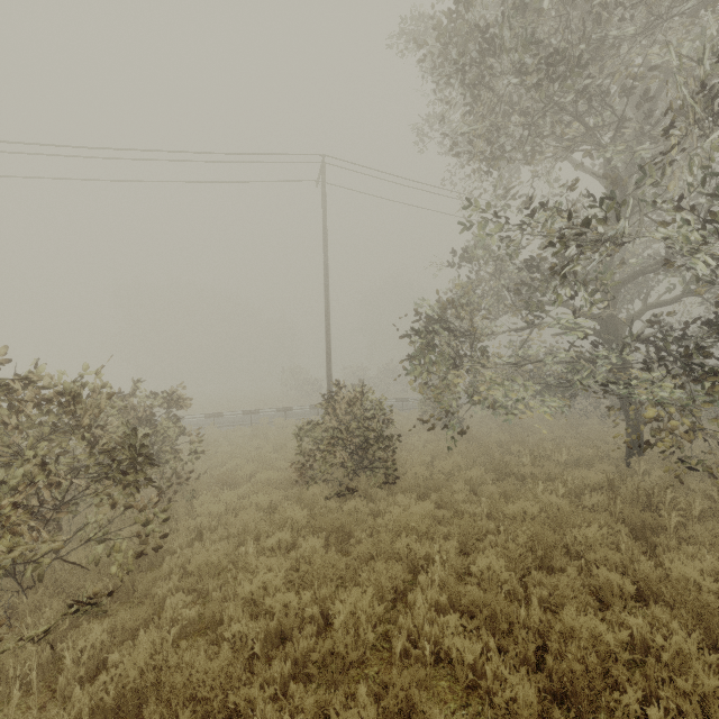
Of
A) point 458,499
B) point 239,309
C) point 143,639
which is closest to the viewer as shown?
point 143,639

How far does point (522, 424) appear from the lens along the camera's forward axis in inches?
632

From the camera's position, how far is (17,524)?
166 inches

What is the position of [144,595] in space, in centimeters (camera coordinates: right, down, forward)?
(-332, 365, 555)

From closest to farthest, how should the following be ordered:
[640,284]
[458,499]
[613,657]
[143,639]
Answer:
[613,657]
[143,639]
[458,499]
[640,284]

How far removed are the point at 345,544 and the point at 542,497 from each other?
4277 millimetres

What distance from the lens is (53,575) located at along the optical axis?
568cm

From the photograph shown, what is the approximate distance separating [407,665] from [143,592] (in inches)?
162

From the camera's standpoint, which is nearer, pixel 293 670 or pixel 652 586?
pixel 293 670

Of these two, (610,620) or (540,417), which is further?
(540,417)

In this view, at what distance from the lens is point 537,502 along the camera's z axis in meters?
7.49

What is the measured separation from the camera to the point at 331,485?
995cm

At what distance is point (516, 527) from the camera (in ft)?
21.6

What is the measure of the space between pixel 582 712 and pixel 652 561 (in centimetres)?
332

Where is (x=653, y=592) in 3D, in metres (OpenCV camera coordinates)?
(4.01, 3.18, 4.90)

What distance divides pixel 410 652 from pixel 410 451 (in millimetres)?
8713

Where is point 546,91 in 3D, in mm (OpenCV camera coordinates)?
(3526, -5051, 6777)

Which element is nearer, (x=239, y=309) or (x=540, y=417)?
(x=540, y=417)

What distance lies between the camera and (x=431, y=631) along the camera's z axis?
14.2 feet

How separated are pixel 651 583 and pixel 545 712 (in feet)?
8.59
